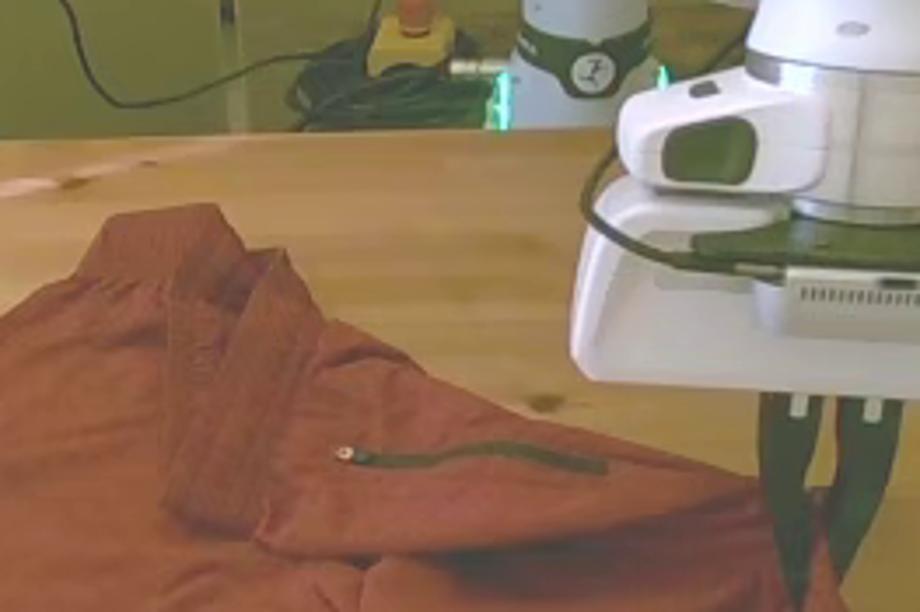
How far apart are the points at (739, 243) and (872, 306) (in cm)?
5.3
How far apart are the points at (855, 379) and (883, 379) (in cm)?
1.0
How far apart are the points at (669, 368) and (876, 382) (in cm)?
7.4
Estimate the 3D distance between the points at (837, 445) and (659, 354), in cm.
8.0
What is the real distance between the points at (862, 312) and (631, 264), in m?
0.085
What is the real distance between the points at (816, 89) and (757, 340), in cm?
9.8
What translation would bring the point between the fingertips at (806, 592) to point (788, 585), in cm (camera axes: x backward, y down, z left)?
1.2, -0.6, 1.1
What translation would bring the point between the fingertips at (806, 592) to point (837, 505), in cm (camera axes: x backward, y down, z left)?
2.4, -4.0, -0.4
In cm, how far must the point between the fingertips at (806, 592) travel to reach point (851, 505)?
4.8
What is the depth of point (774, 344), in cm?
50.0
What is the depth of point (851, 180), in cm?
45.6
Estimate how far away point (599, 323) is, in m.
0.502
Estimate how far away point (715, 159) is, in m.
0.468
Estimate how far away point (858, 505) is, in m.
0.522
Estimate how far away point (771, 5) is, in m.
0.473
